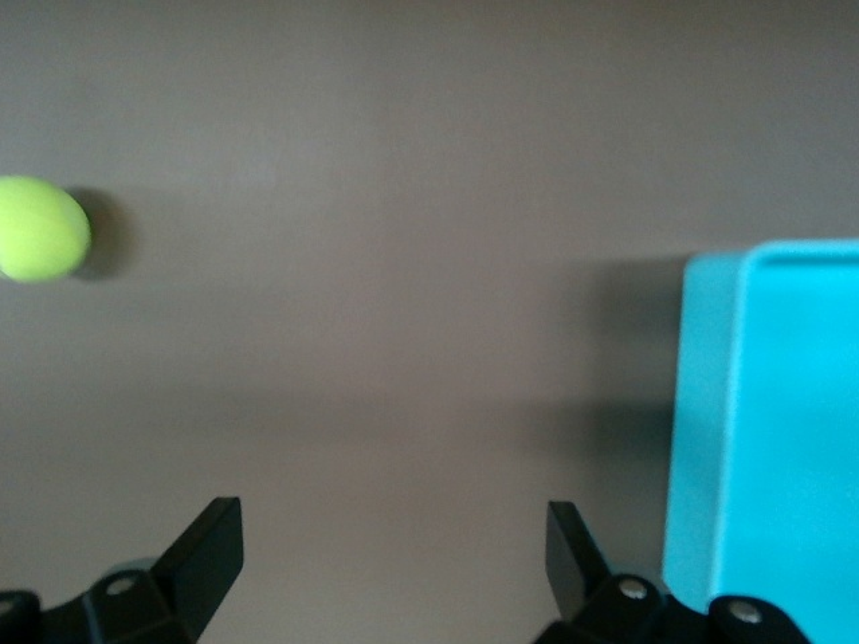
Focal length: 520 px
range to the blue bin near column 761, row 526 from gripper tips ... 32cm
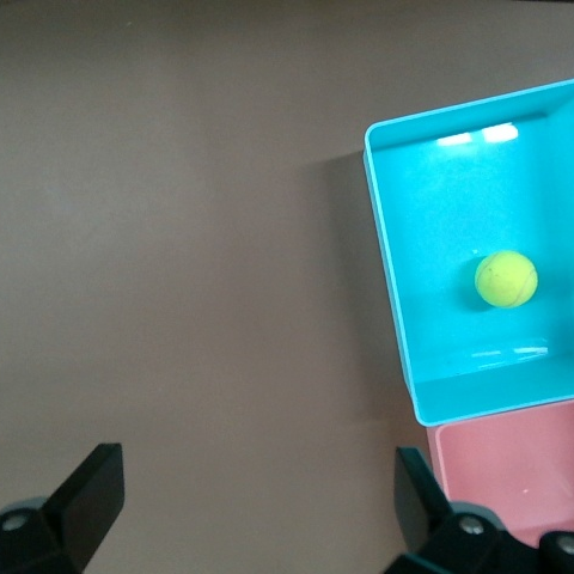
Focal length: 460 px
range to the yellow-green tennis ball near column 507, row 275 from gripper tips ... 43cm
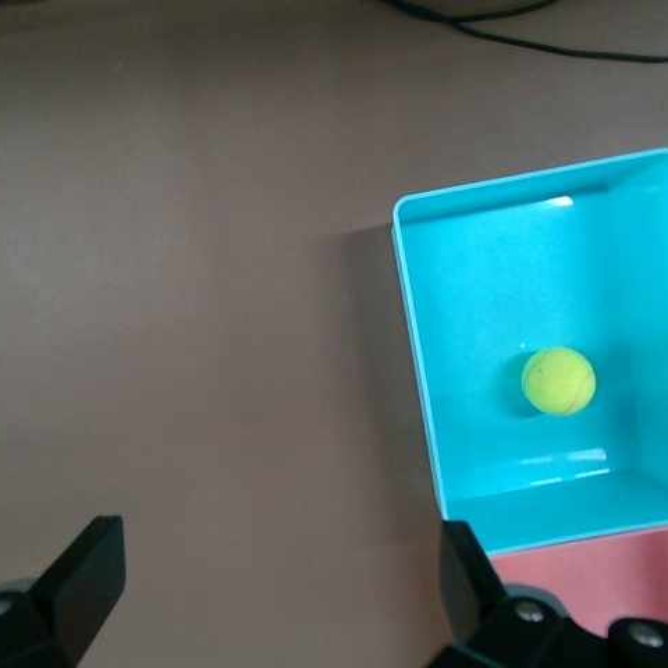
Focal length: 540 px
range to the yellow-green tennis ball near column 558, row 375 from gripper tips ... 41cm
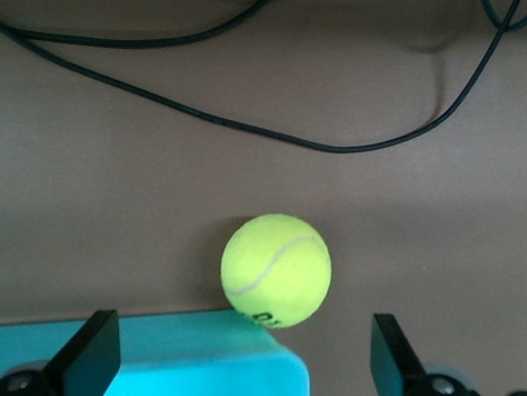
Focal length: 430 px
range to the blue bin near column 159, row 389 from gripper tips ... 15cm
